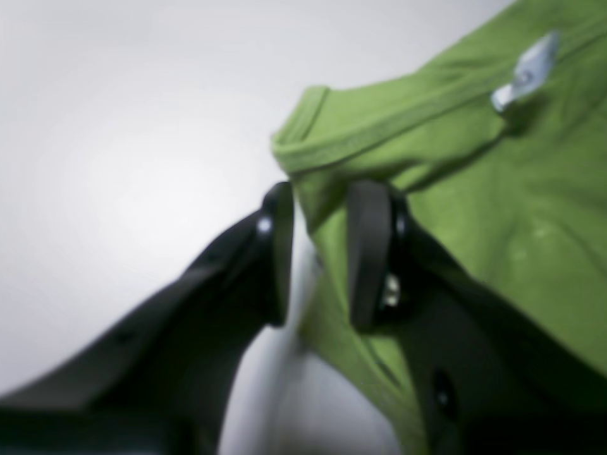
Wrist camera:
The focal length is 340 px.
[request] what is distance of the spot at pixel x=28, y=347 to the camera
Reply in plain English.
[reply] The spot at pixel x=28, y=347 sits 11.2 cm from the camera.
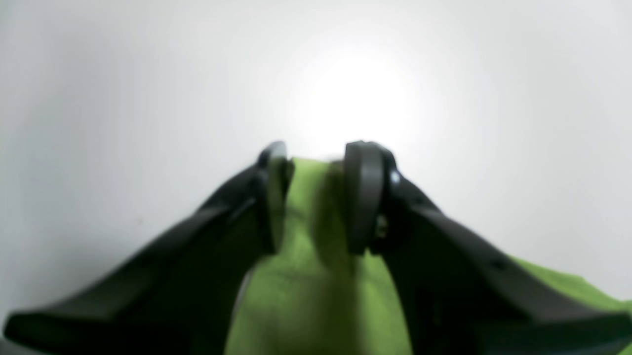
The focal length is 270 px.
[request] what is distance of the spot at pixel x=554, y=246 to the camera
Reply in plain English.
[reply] The spot at pixel x=554, y=246 sits 12.8 cm from the camera.
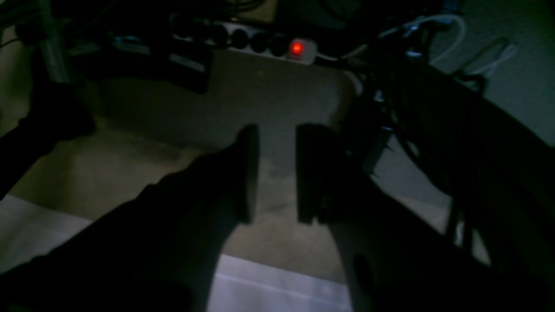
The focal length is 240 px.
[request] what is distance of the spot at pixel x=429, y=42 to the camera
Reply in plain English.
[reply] The spot at pixel x=429, y=42 sits 44.1 cm from the camera.
